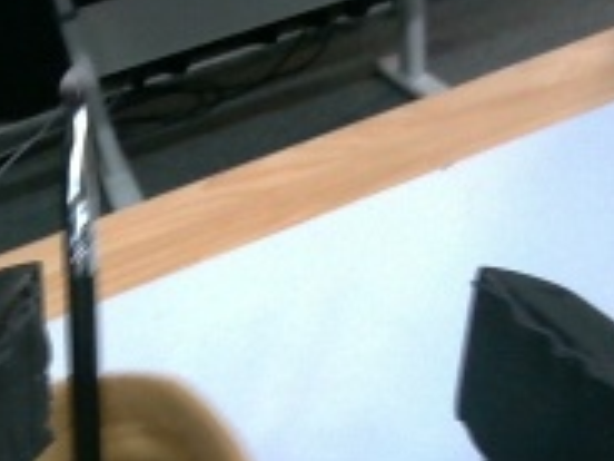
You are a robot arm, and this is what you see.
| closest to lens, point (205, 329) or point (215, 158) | point (205, 329) |
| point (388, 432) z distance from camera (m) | 0.209 |
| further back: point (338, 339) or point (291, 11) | point (291, 11) |
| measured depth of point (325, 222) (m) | 0.301 |
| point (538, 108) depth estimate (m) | 0.400 |
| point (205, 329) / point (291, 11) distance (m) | 1.565 |
